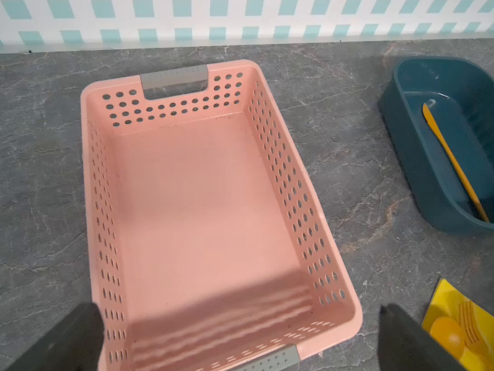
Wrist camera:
(1) Which side should I shove the blue tub at x=390, y=109 from, left or right, so it slides out of the frame across the more distant side edge?
Solution: Right
(2) From which side should air be blown at the blue tub at x=390, y=109 to move it toward the photo's middle, right or left?
Solution: Right
